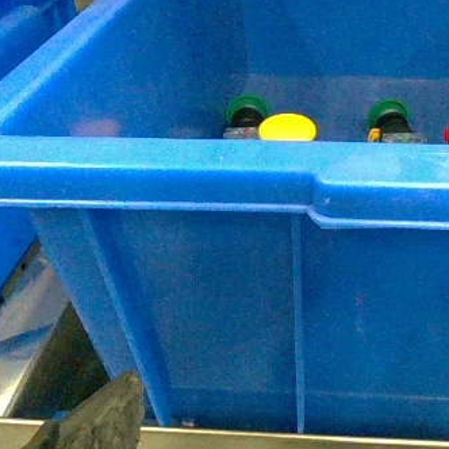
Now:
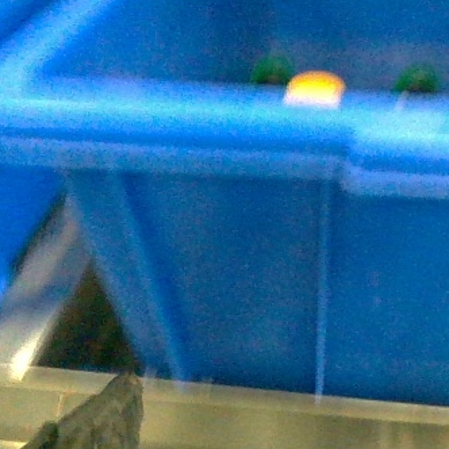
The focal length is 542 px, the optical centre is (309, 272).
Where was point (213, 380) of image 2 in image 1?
[194, 423]
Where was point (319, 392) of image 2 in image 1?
[300, 431]
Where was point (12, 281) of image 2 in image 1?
out of view
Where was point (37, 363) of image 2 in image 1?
[13, 414]
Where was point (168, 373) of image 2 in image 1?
[149, 416]
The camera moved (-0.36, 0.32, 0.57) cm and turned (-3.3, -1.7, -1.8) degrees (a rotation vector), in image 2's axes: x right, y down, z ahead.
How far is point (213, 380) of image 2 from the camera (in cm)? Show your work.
Same point in image 1: (194, 423)
Lens distortion: small
Without the rotation = (194, 423) rotated by (3.3, 1.7, 1.8) degrees = (208, 386)
Parallax in y = 386 - 380 = 6 px, too small to triangulate
Estimated depth ≈ 27.1 cm
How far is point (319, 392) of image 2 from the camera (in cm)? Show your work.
Same point in image 1: (300, 431)
Lens distortion: small
Without the rotation = (300, 431) rotated by (3.3, 1.7, 1.8) degrees = (312, 397)
Parallax in x = 312 - 319 = -7 px, too small to triangulate
Estimated depth ≈ 25.8 cm
